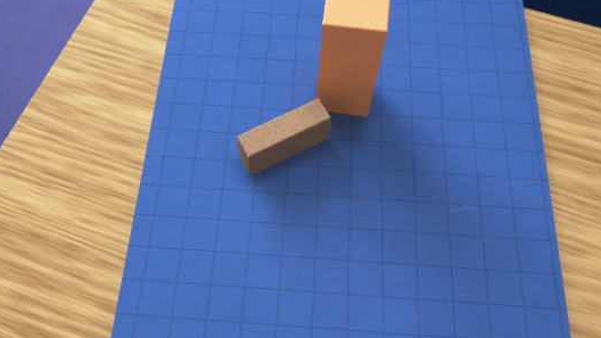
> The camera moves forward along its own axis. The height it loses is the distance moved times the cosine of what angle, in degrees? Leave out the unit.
24
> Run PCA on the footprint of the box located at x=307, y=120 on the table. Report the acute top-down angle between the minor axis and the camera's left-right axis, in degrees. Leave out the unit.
58
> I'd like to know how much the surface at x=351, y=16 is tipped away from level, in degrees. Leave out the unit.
0
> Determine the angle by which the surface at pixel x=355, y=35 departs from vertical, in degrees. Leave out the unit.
0
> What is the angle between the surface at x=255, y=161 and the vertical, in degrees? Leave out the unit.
0
